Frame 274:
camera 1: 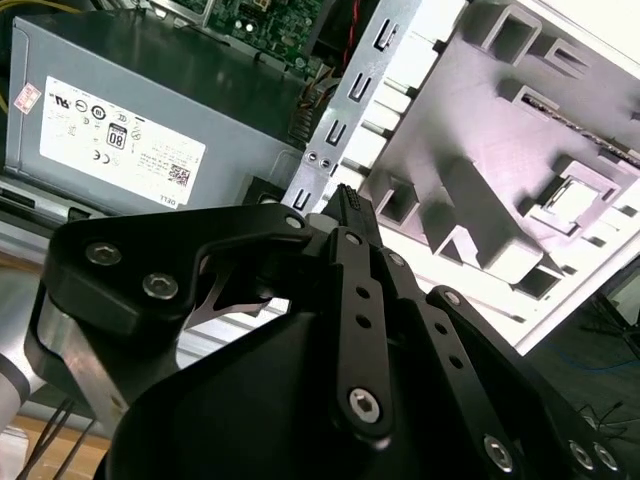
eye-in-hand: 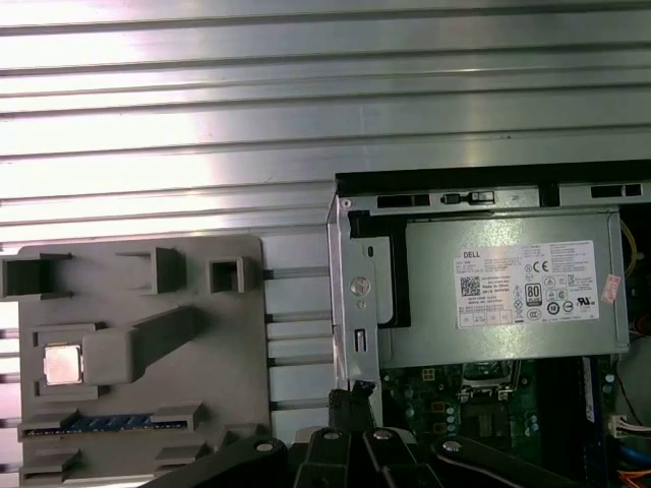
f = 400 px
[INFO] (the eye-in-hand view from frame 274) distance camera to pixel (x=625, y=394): 35 cm
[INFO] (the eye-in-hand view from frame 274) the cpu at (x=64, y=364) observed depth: 34 cm
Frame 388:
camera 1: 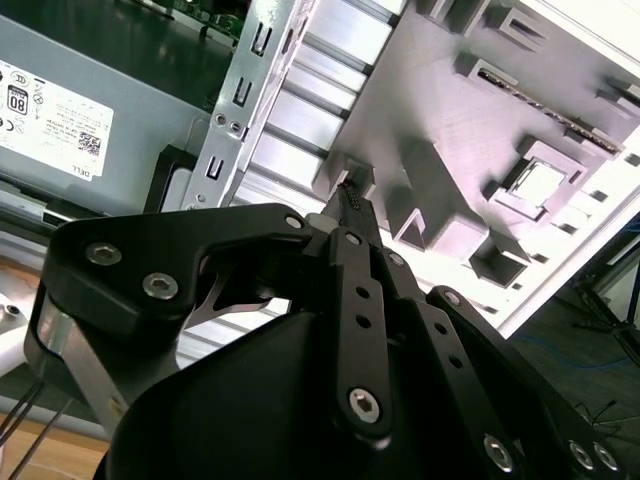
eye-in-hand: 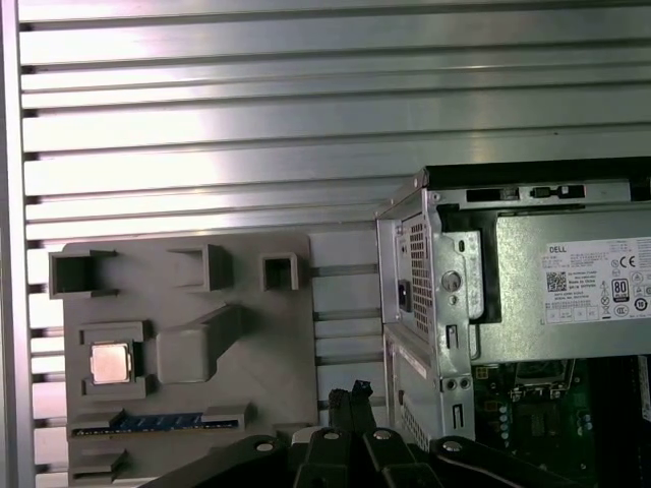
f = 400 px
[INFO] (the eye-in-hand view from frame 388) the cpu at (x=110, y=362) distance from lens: 34 cm
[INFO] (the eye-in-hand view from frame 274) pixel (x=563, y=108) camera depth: 38 cm
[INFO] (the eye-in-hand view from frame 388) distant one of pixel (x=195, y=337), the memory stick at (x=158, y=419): the memory stick at (x=158, y=419)
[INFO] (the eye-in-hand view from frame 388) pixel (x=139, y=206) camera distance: 37 cm
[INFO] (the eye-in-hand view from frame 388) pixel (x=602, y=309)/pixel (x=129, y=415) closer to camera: pixel (x=602, y=309)
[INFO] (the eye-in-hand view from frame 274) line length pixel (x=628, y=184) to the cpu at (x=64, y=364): 43 cm
